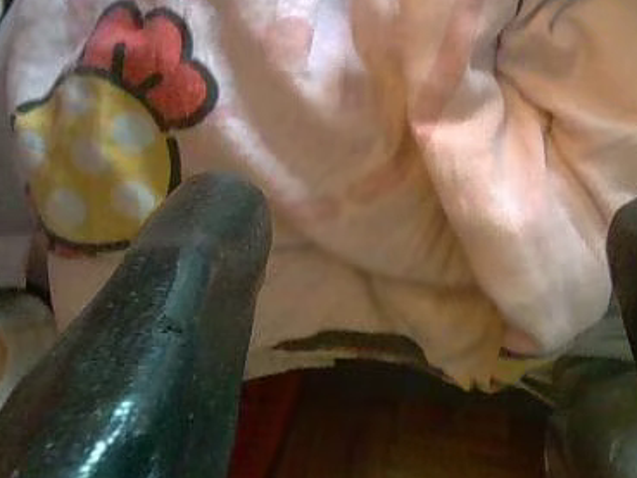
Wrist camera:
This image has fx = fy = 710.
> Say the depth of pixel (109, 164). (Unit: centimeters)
25.4
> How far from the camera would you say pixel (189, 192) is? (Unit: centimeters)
9.6
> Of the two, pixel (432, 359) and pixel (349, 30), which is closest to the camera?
pixel (349, 30)
